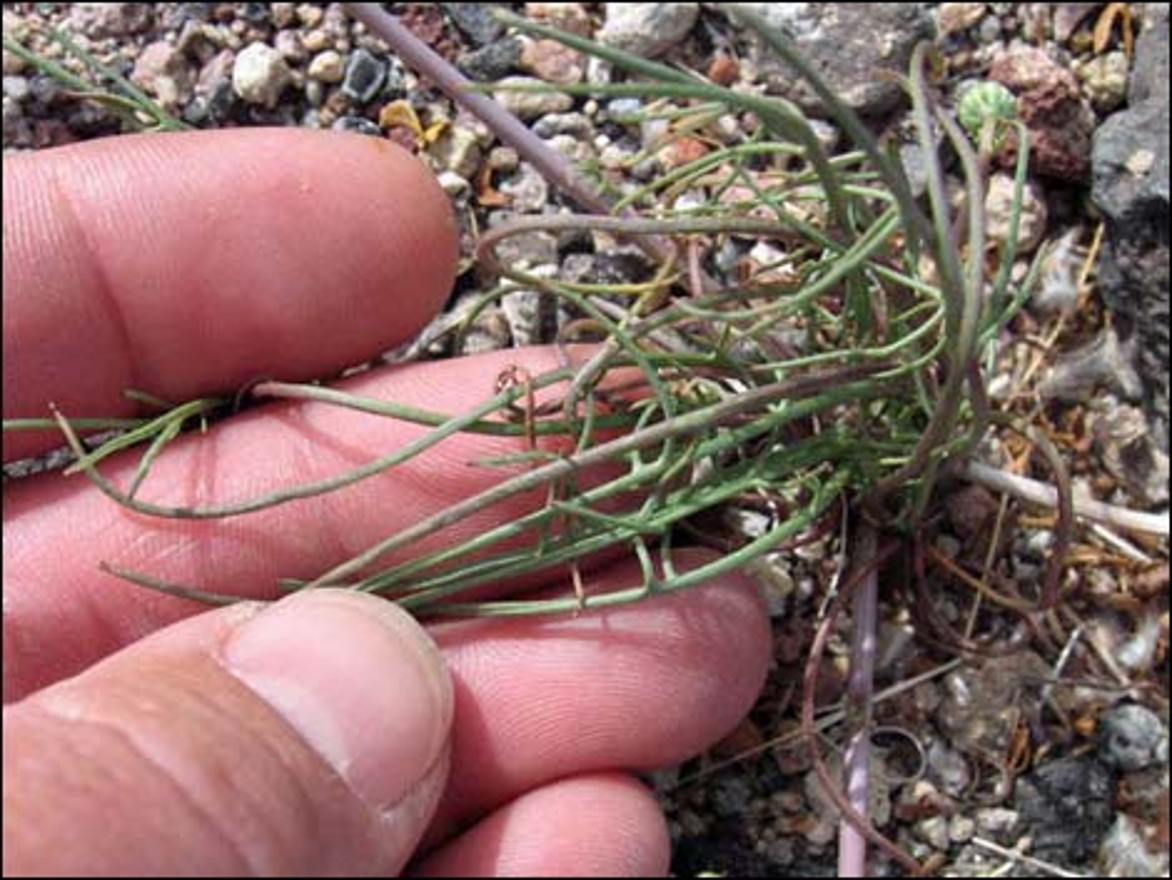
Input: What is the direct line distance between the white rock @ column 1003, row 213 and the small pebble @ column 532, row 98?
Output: 4.2 centimeters
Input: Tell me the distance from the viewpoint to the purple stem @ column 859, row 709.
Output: 18.1 centimeters
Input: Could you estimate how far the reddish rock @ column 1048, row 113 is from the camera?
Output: 19.5 centimeters
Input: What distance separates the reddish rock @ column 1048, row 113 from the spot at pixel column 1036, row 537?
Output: 3.6 centimeters
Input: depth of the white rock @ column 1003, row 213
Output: 19.5 centimeters
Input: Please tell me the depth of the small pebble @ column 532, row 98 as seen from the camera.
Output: 20.0 centimeters
